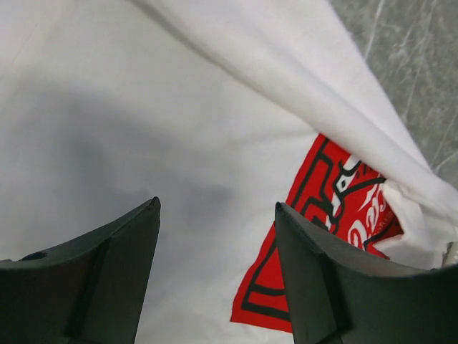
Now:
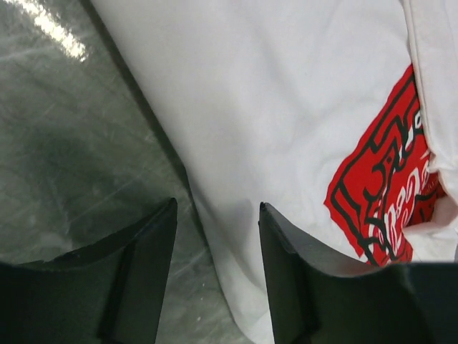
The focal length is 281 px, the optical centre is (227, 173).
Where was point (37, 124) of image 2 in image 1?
out of view
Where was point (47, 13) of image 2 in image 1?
out of view
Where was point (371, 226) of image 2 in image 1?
hidden
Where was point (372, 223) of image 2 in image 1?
hidden
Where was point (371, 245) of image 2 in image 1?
hidden
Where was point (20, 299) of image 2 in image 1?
on the gripper
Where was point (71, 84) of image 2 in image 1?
out of view
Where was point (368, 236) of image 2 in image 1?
hidden
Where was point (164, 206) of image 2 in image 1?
on the gripper
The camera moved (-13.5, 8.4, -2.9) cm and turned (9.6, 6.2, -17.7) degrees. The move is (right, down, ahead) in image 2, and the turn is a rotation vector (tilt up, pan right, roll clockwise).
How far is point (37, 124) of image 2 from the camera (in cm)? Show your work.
Match in image 1: out of view, so can't triangulate
Estimated depth: about 10.9 cm
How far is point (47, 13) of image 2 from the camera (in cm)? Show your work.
Match in image 1: out of view, so can't triangulate
Estimated depth: about 10.2 cm
